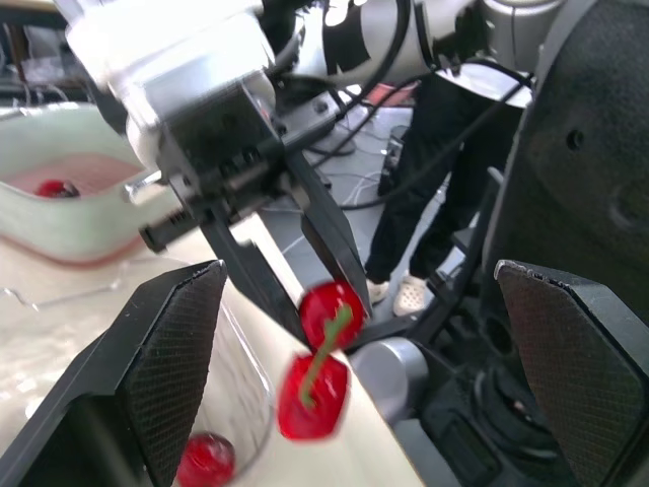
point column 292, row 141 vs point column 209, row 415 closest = point column 292, row 141
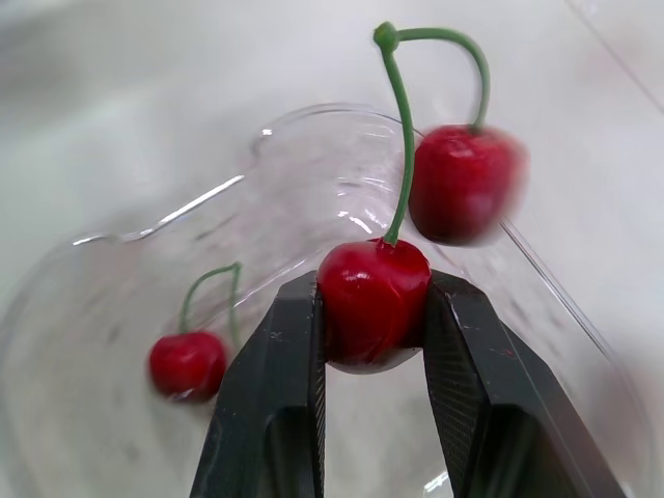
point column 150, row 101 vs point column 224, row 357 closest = point column 224, row 357
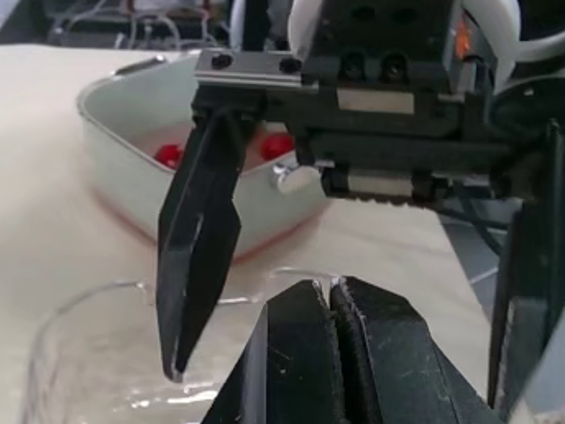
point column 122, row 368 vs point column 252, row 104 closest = point column 252, row 104
